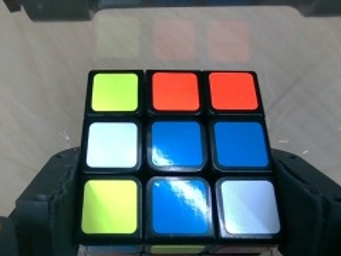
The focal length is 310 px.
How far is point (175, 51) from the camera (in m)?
0.19
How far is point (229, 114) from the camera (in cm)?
9.5
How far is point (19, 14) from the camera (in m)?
0.20
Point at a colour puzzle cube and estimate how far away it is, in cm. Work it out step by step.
Location: (176, 152)
Edge pixels: (81, 168), (272, 168)
Size in the image = 272 - 81 = 191 px
True size ≈ 5.5 cm
Distance from the camera = focal length · true size / size in the image = 310 · 5.5 / 191 = 8.9 cm
